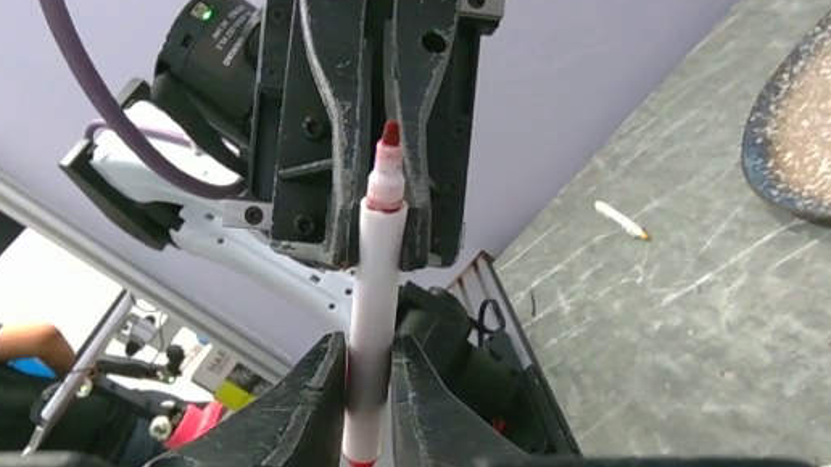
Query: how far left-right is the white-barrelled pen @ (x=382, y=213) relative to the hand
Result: Right 0.004 m
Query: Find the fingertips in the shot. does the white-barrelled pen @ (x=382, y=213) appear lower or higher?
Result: Higher
